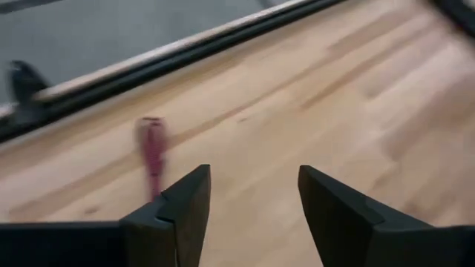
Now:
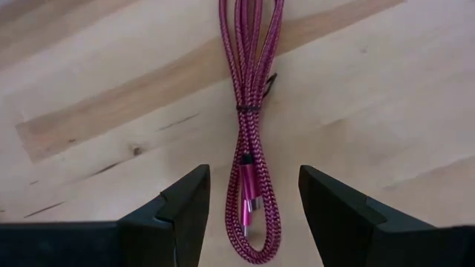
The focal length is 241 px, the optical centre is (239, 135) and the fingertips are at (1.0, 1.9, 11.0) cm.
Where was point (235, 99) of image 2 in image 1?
[149, 171]
